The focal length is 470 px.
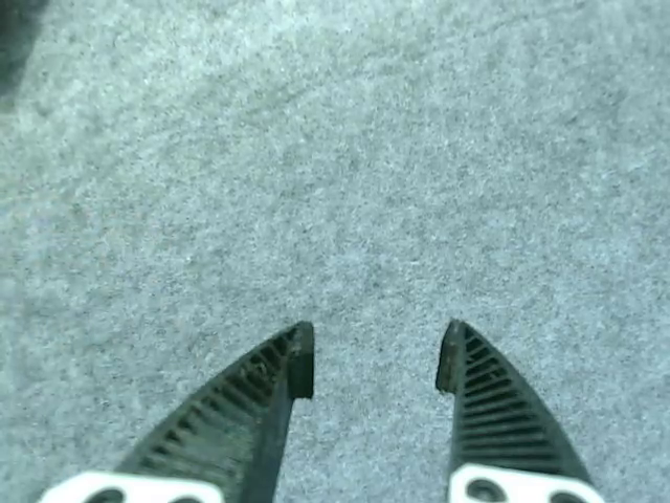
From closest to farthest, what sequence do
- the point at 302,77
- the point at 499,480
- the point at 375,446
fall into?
the point at 499,480 → the point at 375,446 → the point at 302,77

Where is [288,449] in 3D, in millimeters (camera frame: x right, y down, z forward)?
(-24, 80, 194)

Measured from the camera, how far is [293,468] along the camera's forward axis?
19.3 centimetres

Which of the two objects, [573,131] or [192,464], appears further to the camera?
[573,131]

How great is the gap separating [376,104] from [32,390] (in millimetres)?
190

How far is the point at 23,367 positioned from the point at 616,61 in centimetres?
29.3

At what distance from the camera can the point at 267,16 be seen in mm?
219

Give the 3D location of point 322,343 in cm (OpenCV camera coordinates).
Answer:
(-1.0, 3.8, 19.9)

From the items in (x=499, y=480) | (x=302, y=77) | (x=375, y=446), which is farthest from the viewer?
(x=302, y=77)

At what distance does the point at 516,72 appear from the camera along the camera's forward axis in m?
0.217

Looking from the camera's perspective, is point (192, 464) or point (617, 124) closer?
point (192, 464)

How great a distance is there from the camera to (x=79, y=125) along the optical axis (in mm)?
211

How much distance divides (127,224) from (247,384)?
13.2cm

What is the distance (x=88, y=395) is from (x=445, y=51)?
0.215 meters

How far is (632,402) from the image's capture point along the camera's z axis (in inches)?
7.75

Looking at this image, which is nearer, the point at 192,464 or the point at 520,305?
the point at 192,464

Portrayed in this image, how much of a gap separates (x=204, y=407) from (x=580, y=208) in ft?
0.592

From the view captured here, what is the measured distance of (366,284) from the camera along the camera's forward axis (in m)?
0.203

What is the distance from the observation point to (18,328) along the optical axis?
199 mm

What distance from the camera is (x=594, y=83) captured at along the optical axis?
21.6 cm

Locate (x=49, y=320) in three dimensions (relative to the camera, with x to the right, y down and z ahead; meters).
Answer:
(-0.125, 0.028, 0.200)

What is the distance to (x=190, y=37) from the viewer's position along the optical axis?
0.217 meters

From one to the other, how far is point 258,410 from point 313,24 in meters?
0.184
